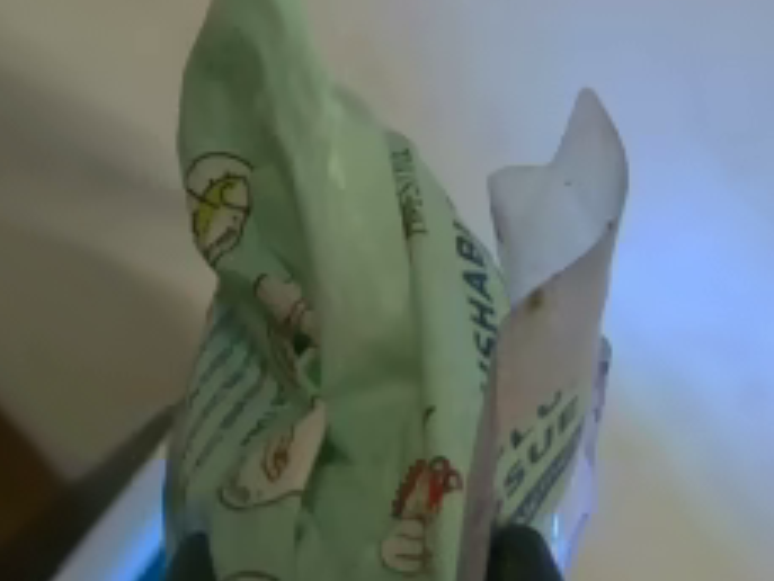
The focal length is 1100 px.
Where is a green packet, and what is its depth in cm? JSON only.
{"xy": [390, 407], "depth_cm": 8.6}
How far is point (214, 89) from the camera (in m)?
0.106
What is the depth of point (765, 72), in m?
0.184
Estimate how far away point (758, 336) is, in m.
0.200
